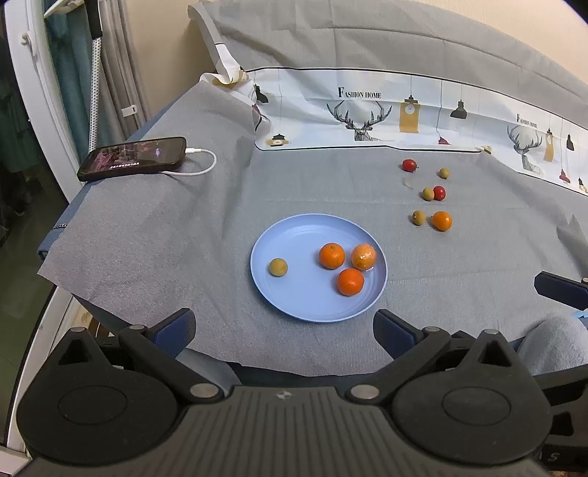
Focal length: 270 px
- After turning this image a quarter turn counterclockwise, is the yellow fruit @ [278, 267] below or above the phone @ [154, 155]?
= above
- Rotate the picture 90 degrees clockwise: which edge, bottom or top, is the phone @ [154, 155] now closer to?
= top
